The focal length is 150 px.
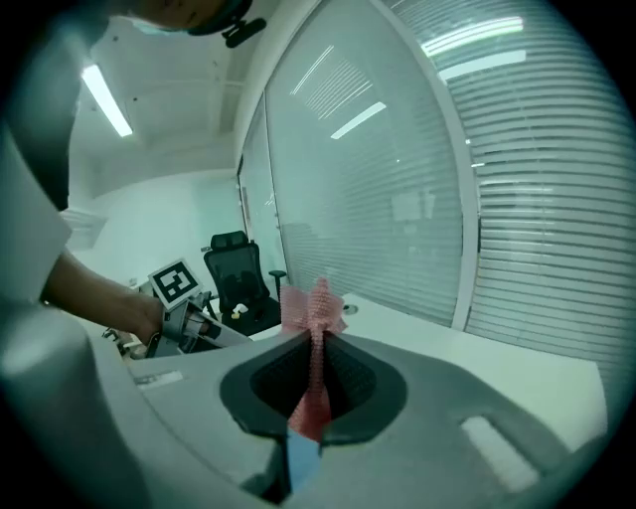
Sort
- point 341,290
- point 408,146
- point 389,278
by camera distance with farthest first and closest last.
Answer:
point 341,290
point 389,278
point 408,146

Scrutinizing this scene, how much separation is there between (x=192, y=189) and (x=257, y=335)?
10.311 feet

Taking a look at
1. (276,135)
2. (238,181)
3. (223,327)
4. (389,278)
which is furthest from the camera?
(238,181)

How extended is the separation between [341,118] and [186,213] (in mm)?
3028

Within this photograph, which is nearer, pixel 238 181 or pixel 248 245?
pixel 248 245

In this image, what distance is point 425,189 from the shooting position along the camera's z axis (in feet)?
1.037

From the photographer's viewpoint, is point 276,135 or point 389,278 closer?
point 389,278

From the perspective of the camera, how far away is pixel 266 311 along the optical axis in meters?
1.158

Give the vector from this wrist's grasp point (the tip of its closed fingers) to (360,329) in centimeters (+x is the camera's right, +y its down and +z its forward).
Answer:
(11.7, 15.2, 26.5)

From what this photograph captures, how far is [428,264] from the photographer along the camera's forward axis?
1.152ft

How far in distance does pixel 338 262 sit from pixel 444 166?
519 mm

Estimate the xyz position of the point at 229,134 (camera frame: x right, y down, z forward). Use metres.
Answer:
(-1.884, -2.484, 2.351)

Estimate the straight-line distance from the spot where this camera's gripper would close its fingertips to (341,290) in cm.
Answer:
60.9

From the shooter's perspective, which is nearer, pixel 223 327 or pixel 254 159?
pixel 223 327

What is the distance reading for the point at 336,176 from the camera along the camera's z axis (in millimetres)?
557

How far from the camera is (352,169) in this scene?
0.487m

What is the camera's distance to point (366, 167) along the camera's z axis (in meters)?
0.441

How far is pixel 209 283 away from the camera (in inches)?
94.90

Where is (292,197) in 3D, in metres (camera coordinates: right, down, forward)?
(-0.165, -0.347, 0.882)

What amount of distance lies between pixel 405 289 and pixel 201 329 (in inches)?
19.93

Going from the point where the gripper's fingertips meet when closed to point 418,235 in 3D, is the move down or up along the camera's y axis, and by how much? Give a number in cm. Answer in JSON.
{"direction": "up", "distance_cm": 10.3}

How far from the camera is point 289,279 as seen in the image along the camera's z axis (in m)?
1.216

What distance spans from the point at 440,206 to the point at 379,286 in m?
0.325

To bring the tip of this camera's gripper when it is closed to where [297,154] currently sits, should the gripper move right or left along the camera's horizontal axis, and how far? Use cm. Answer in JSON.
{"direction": "left", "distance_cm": 11.4}

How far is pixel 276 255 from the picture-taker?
1.407 metres

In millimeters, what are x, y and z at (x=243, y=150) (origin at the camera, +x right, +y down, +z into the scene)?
(-1111, -1520, 1815)

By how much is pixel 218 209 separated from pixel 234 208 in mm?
304
